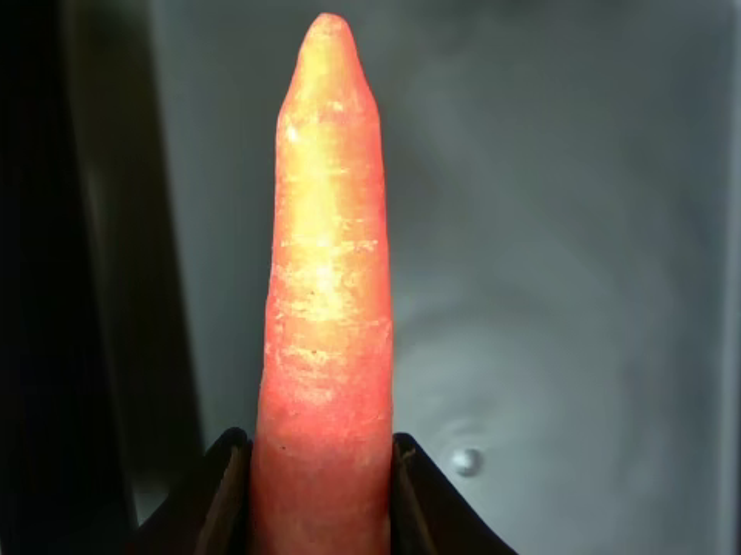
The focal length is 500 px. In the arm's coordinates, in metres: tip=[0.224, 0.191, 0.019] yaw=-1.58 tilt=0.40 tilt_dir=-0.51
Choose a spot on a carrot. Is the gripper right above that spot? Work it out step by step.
Carrot: pixel (321, 454)
Where the gripper would land: (313, 456)
Gap right in the picture: about -0.002 m
Gap up in the picture: about 0.009 m
Picture right, in the arm's axes = (cos(yaw), sin(yaw)) = (cos(-1.58), sin(-1.58)) = (-0.009, -1.000)
Picture up, in the arm's axes = (-sin(yaw), cos(yaw)) = (1.000, -0.009)
Move = gap right * picture right + gap up * picture up = -0.002 * (-0.009, -1.000) + 0.009 * (1.000, -0.009) = (0.009, 0.002) m
Goal = tip + move = (0.224, 0.191) + (0.009, 0.002) = (0.233, 0.193) m
Length of the move = sqrt(0.009^2 + 0.002^2) = 0.009 m
Lined up (within 0.02 m)? 0.009 < 0.02, so yes
